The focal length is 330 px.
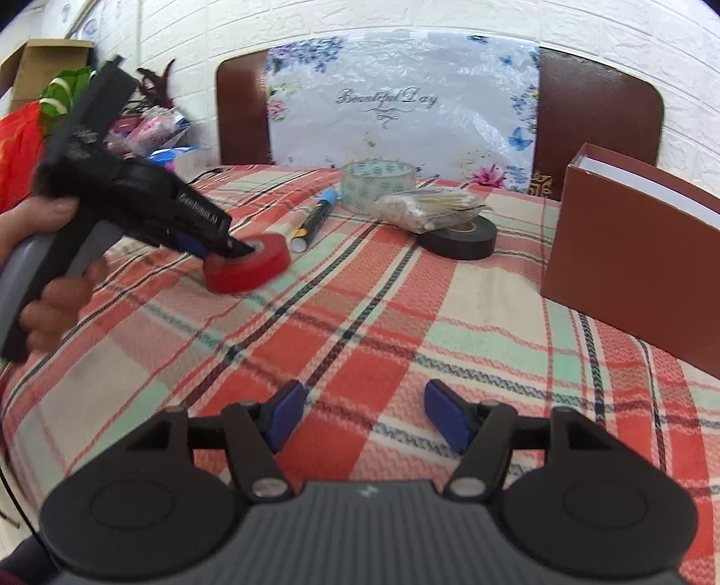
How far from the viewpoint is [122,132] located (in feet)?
1.671

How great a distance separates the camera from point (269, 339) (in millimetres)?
193

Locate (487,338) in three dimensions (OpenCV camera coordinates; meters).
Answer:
(0.072, 0.016, 0.193)

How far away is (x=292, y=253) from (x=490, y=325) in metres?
0.173

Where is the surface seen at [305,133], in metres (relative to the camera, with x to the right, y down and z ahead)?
(-0.112, -0.322, 0.539)

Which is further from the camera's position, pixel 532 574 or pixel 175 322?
pixel 175 322

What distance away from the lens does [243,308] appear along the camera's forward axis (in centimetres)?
21.7

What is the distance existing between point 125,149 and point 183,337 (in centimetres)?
63.9

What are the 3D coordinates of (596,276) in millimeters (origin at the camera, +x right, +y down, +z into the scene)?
(160, -25, 195)

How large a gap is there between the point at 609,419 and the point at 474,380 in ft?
0.264

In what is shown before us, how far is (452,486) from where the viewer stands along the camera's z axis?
58 millimetres

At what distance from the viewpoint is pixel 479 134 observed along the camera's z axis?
0.431 m

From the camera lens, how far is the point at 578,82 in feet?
1.050

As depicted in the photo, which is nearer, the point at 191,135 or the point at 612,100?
the point at 612,100

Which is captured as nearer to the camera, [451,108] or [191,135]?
[451,108]

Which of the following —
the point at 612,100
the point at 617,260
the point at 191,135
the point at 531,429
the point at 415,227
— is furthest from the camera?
the point at 191,135

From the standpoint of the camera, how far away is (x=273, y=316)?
0.210m

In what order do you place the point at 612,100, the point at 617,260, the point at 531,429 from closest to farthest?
the point at 531,429
the point at 617,260
the point at 612,100

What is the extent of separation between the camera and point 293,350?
0.608ft

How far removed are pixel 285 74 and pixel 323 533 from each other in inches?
25.78

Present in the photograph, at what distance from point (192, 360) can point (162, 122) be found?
2.182 ft

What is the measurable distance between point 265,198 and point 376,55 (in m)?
0.296

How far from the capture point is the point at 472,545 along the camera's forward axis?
0.042m
